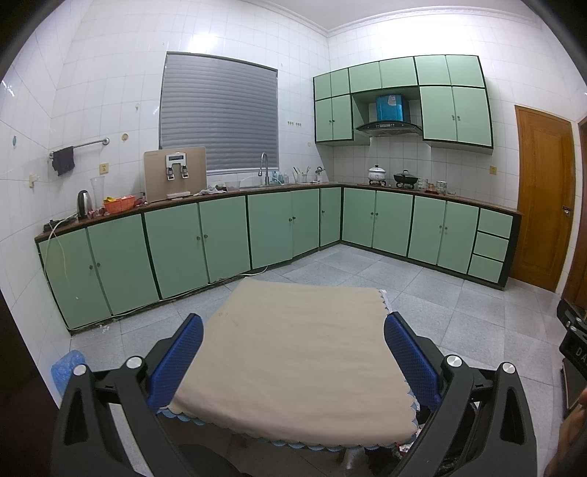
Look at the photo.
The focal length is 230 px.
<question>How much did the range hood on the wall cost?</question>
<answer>I can't tell the range hood's price from the photo.</answer>
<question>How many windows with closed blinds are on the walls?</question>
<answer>There is one window with closed blinds.</answer>
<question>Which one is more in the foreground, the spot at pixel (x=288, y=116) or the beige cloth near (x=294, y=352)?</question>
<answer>The beige cloth near (x=294, y=352)</answer>
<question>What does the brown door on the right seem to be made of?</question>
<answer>Wood</answer>
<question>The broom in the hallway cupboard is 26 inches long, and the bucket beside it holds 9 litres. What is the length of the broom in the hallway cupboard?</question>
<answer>The broom is 26 inches long.</answer>
